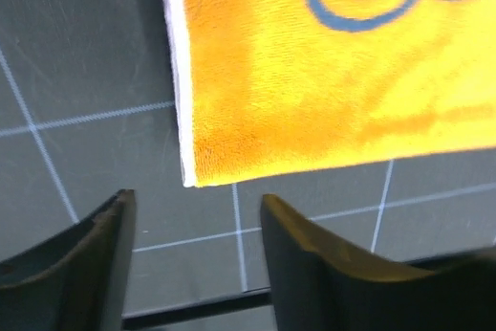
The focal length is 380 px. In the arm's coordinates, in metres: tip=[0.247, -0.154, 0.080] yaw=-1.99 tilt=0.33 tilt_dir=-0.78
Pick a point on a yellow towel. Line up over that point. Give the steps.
Yellow towel: pixel (334, 45)
Where the gripper would land: (188, 146)
Error right in the picture ≈ 0.068 m
Error up in the picture ≈ 0.046 m
Picture right, in the arm's axes = (cos(yaw), sin(yaw)) = (cos(-1.99), sin(-1.99)) = (-0.407, -0.913)
Picture up, in the arm's axes = (-sin(yaw), cos(yaw)) = (0.913, -0.407)
Move = error right × picture right + error up × picture up = 0.068 × (-0.407, -0.913) + 0.046 × (0.913, -0.407) = (0.014, -0.081) m
Target = tip + move = (0.247, -0.154) + (0.014, -0.081) = (0.261, -0.235) m
Distance to move = √(0.014² + (-0.081)²) = 0.082 m
Lined up already (within 0.02 m)? 0.082 ≥ 0.02, so no
